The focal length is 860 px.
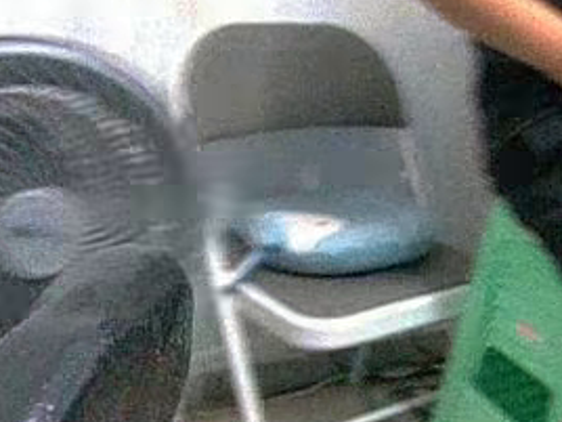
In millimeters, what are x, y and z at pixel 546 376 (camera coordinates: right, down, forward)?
(320, 200, 982)

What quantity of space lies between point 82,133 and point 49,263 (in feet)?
0.310

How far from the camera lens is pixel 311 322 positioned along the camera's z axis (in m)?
1.047

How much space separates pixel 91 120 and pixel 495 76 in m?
0.510

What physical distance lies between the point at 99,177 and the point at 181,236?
74 mm

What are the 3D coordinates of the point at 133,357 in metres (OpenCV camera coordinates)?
(-0.013, 0.014, 0.082)

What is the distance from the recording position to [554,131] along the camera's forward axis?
884mm

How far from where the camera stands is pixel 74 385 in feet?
0.231

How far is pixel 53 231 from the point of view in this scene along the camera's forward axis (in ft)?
2.040

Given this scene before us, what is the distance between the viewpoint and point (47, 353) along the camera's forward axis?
74 mm

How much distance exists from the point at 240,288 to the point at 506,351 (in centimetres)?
36.0

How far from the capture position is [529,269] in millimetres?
998

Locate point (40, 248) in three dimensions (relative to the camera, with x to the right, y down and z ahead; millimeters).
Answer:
(-163, 27, 619)

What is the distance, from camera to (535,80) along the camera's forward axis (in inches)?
35.75

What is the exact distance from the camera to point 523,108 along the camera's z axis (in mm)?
925

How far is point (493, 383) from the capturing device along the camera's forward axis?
1071 millimetres
